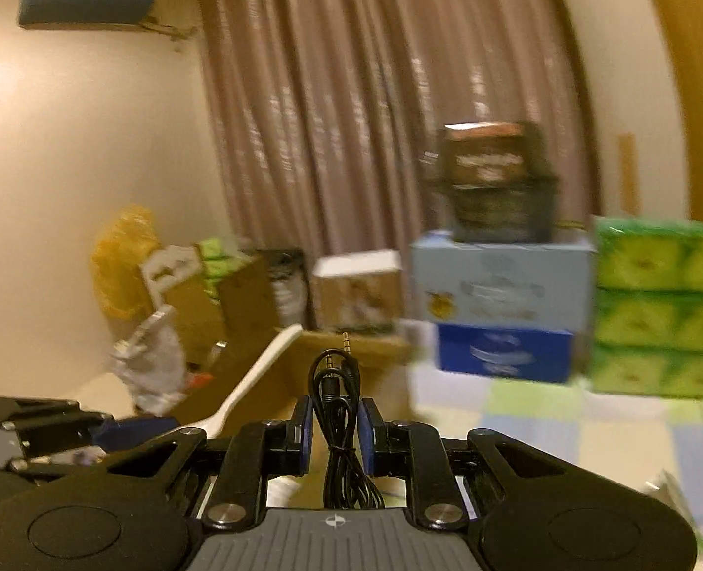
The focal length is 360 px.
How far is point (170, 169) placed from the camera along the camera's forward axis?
1.683 meters

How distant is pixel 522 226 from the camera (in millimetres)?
466

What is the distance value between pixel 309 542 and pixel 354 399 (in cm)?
8.7

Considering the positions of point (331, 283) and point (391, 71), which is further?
point (391, 71)

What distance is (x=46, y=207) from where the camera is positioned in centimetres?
110.9

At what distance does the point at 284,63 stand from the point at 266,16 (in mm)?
333

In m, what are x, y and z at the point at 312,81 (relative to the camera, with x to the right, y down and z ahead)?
(-0.161, -0.915, 1.472)

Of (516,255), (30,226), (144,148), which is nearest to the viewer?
(516,255)

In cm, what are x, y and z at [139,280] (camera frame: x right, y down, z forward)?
(-84.1, -3.5, 130.4)

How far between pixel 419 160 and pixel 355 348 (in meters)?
1.143

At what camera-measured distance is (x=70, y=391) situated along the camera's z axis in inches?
47.39

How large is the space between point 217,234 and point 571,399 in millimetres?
1940

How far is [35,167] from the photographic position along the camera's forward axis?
1.041 metres

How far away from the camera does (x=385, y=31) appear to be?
4.167 ft

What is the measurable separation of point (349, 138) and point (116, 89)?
1178mm

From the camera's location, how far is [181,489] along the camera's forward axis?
5.9 centimetres

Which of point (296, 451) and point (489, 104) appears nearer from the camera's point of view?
point (296, 451)

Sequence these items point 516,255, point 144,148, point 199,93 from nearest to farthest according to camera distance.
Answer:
1. point 516,255
2. point 144,148
3. point 199,93

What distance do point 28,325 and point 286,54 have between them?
1.622 metres

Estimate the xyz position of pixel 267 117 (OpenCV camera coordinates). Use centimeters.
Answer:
(-39.4, -82.1, 164.0)

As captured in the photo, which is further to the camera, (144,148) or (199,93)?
(199,93)

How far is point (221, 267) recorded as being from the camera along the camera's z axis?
4.683ft

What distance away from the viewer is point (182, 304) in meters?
1.171
